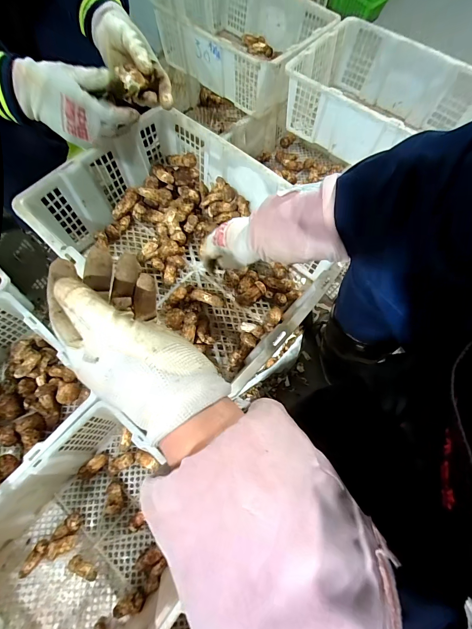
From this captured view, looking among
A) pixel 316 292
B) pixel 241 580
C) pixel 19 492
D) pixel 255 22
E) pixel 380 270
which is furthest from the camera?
pixel 255 22

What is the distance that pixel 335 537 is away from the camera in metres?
0.16

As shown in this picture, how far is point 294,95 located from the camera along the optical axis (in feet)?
2.63

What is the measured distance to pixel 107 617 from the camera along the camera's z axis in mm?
590

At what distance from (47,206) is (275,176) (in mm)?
406

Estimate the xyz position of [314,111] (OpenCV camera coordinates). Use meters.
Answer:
(0.223, -0.577, 0.829)

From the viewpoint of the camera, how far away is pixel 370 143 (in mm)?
765

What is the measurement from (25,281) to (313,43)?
3.501 feet

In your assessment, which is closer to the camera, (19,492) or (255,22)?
(19,492)

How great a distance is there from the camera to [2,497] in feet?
1.69

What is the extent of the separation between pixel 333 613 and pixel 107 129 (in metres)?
0.56

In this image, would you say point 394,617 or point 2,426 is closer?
point 394,617

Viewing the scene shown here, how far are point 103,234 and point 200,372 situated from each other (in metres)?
0.53

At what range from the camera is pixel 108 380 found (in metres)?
0.18

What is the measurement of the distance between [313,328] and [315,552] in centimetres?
65.7

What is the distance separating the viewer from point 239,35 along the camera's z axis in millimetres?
1108

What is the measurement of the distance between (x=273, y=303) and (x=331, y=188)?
28.6 centimetres

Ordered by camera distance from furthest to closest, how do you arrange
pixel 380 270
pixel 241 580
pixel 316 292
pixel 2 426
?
pixel 2 426 > pixel 316 292 > pixel 380 270 > pixel 241 580

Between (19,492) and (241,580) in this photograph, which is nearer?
(241,580)

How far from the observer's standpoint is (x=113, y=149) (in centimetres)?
54.6

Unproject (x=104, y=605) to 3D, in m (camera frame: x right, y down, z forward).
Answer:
(-0.268, 0.593, 0.594)

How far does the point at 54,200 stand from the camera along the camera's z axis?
51.9 centimetres

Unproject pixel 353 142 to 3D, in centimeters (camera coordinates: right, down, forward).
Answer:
(32.0, -46.9, 79.4)
